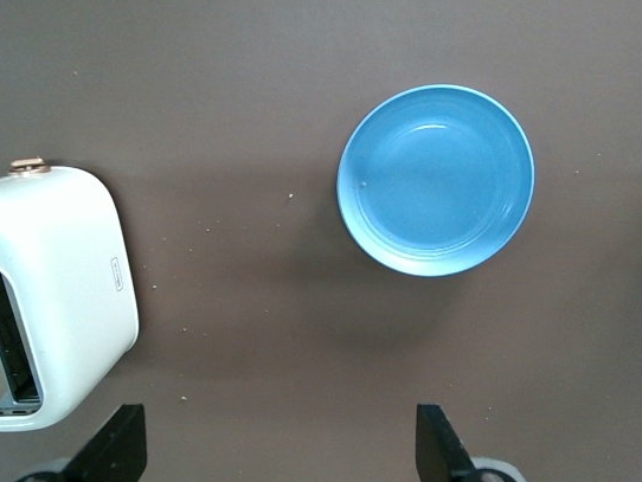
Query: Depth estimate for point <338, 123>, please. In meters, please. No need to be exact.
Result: 0.48 m
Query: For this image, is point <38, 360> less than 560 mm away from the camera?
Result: Yes
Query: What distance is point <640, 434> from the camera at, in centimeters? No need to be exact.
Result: 58 cm
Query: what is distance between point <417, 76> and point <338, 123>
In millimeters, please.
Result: 92 mm
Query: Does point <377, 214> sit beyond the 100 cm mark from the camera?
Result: No
